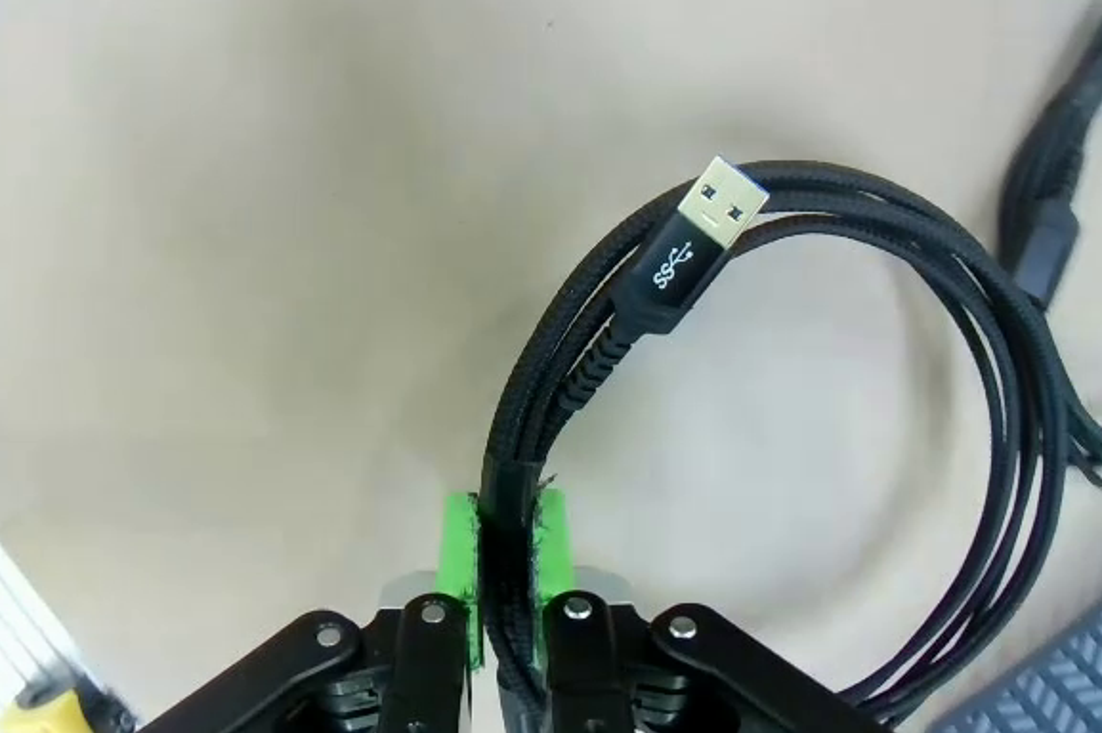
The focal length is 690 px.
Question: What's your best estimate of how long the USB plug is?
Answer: 0.037 m

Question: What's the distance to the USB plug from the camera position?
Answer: 0.119 m

